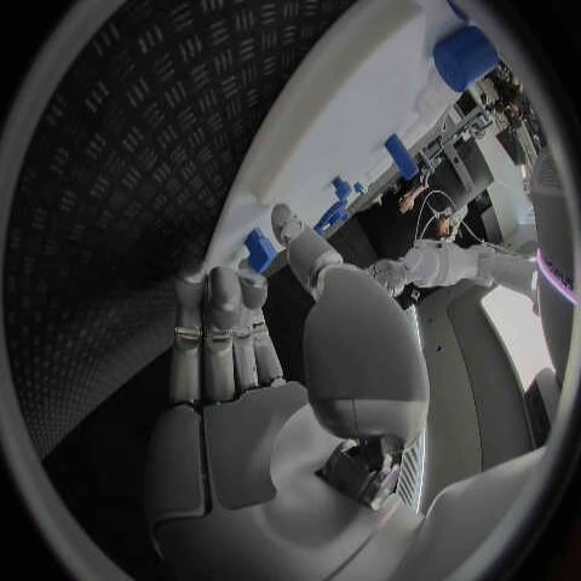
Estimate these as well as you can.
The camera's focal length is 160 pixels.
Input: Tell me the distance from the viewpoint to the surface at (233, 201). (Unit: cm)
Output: Roughly 8.0 cm from the viewpoint.
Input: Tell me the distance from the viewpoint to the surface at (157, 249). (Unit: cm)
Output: It's about 7.1 cm away.
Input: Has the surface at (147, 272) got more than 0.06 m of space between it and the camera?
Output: Yes
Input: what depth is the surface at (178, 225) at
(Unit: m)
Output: 0.071 m, roughly.
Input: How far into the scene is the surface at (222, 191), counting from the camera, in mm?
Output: It's about 77 mm away.
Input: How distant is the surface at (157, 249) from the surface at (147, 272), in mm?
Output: About 16 mm apart.
